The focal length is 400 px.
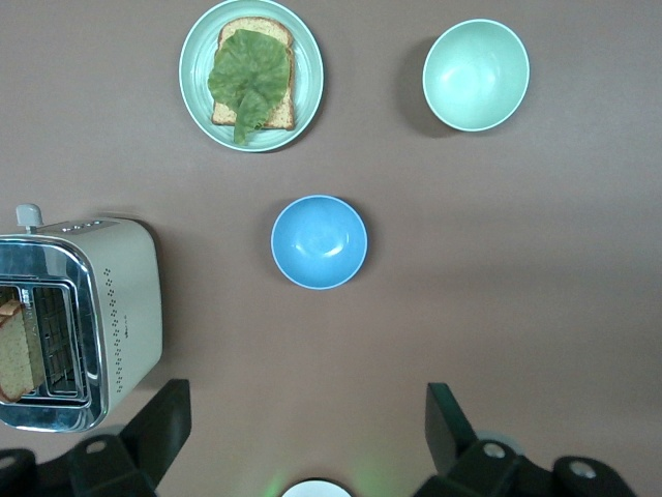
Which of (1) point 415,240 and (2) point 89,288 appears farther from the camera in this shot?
(1) point 415,240

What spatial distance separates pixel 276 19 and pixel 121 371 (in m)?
0.51

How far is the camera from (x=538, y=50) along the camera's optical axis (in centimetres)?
54.9

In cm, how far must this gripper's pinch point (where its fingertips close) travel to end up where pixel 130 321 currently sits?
45.6

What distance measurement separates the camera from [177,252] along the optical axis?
0.63 metres

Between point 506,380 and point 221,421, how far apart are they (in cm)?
48.7

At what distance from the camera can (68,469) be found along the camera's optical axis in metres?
0.10

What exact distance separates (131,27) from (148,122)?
12.9 cm

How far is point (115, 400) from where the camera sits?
1.687 ft

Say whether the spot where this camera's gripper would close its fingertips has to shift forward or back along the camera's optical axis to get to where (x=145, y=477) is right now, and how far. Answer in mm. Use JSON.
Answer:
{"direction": "back", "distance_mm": 77}

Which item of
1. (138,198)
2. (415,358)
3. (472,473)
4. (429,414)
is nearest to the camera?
(472,473)

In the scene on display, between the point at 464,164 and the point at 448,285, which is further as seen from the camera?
the point at 448,285

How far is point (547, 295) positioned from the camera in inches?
24.54

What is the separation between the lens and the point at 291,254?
1.960 ft

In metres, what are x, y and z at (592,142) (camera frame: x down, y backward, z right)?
(-0.159, -0.573, 0.372)

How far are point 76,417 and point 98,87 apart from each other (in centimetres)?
45.5

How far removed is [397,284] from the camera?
629 mm

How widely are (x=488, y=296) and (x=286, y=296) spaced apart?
320mm

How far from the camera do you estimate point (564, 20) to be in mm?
541

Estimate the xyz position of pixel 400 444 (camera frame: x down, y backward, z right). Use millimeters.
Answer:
(331, -689, 115)

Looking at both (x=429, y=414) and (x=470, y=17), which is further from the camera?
(x=470, y=17)

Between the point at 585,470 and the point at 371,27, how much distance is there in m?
0.58

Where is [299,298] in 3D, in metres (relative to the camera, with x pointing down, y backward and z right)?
(0.073, -0.641, -0.056)

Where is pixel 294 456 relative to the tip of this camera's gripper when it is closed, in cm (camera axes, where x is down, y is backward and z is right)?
(29.5, -53.7, -6.0)

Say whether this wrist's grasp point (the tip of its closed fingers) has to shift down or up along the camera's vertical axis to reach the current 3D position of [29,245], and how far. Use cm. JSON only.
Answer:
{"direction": "up", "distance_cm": 7.0}

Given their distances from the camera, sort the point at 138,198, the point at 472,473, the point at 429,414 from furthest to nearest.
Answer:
1. the point at 138,198
2. the point at 429,414
3. the point at 472,473

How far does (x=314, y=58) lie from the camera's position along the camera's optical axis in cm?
54.5
